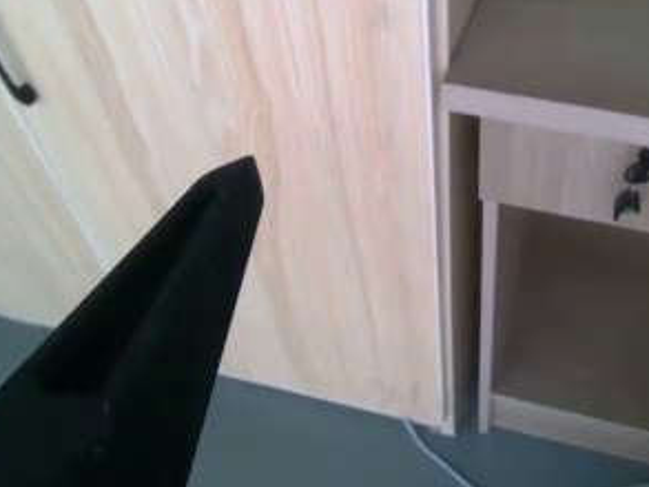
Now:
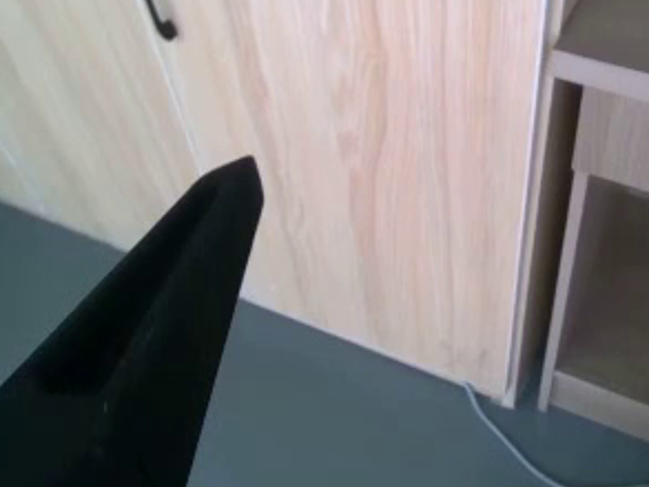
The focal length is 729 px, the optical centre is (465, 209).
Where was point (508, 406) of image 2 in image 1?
[449, 434]
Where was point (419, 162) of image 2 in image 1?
[320, 207]
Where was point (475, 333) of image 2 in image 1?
[403, 367]
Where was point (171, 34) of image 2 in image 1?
[30, 98]
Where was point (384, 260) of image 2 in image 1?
[298, 306]
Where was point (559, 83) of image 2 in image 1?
[454, 115]
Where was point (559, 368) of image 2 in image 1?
[495, 391]
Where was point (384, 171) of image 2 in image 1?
[284, 219]
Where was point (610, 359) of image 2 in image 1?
[545, 374]
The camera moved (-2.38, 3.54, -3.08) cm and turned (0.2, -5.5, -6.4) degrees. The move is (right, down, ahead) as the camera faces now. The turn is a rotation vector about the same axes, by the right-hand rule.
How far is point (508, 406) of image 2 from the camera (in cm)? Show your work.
Match in image 1: (449, 434)
Lens distortion: small
Without the rotation = (449, 434) rotated by (-0.2, 5.5, 6.4) degrees = (494, 438)
Shift in y = 438 − 406 = 32 px
Pixels from centre = 438 − 209 = 229 px
Depth = (focal length × move down − pixels from centre × move ahead) ÷ shift = (729 × 3.54 − 229 × (-3.08)) ÷ 32 = (2580.66 − (-705.32)) ÷ 32 = 3285.98 ÷ 32 = 102.7 cm
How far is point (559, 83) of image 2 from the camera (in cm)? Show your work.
Match in image 1: (454, 115)
Lens distortion: small
Without the rotation = (454, 115) rotated by (-0.2, 5.5, 6.4) degrees = (534, 120)
Shift in y = 120 − 83 = 37 px
Pixels from centre = 120 − 209 = -89 px
Depth = (focal length × move down − pixels from centre × move ahead) ÷ shift = (729 × 3.54 − (-89) × (-3.08)) ÷ 37 = (2580.66 − 274.12) ÷ 37 = 2306.54 ÷ 37 = 62.3 cm
